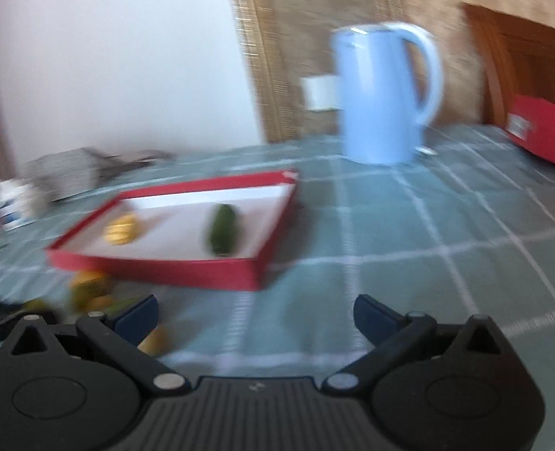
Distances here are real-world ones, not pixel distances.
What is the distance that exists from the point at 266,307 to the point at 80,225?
0.337 m

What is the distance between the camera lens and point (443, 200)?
1.046 ft

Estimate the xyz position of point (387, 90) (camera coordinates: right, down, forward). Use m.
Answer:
(0.177, -0.212, 0.409)

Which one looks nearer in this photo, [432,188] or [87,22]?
[432,188]

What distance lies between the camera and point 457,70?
654 mm

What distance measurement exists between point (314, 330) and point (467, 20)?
0.930m

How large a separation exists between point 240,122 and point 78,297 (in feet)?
2.391

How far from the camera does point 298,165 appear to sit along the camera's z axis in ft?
1.674

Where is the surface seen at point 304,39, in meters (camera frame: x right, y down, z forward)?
(0.077, -0.468, 0.638)

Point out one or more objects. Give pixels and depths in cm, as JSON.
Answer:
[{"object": "tray", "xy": [170, 271], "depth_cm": 25.1}, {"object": "white cup", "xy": [13, 206], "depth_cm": 53.2}]

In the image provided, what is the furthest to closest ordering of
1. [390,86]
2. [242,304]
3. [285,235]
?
1. [390,86]
2. [285,235]
3. [242,304]

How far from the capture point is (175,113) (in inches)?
33.24

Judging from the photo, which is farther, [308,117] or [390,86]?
[308,117]

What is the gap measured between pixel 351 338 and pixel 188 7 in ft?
3.053

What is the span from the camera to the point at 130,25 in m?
0.705

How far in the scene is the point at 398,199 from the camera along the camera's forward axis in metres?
0.343

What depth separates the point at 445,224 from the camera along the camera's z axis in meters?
0.276

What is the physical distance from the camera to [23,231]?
521 millimetres
